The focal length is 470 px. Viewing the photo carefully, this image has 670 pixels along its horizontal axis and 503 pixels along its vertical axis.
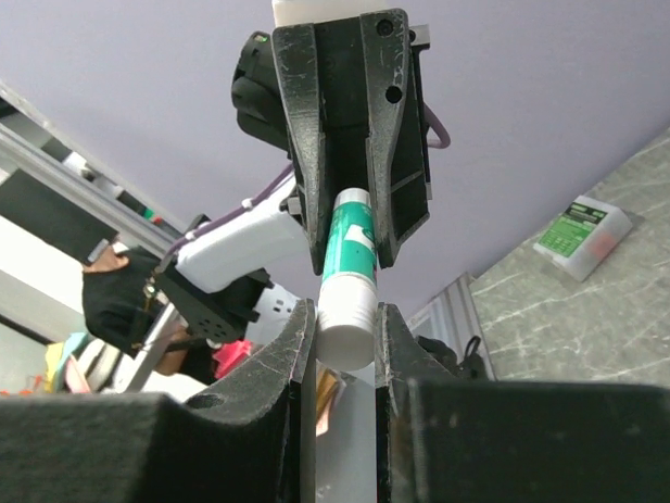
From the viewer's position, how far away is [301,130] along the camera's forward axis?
0.211 metres

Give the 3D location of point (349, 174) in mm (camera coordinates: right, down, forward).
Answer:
(7, -34, 210)

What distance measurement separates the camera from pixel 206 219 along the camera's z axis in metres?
0.542

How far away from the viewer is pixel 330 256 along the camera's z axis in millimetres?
166

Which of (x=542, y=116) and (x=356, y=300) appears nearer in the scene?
(x=356, y=300)

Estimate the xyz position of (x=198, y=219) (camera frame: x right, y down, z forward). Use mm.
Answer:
(-152, -35, 543)

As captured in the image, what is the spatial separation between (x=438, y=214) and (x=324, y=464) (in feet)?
1.616

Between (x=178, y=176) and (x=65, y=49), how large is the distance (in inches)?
9.41

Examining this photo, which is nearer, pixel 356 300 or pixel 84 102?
pixel 356 300

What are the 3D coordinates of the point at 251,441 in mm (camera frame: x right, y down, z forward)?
(-11, 24, 61)

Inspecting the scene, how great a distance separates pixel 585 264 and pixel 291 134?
542 millimetres

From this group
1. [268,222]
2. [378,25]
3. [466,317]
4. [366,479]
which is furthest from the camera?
[466,317]

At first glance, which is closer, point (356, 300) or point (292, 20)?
point (356, 300)

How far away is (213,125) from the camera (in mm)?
774

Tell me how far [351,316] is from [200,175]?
73.7 centimetres

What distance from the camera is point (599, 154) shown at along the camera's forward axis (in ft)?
2.355

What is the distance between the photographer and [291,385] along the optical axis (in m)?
0.086

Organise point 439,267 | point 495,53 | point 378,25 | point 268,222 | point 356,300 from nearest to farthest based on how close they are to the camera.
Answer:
point 356,300 → point 378,25 → point 268,222 → point 495,53 → point 439,267

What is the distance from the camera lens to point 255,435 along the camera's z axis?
2.50 inches

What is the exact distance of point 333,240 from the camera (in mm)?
174

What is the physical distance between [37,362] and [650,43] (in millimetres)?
4046

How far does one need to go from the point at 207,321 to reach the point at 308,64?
37.8cm

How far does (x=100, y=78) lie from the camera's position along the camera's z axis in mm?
750
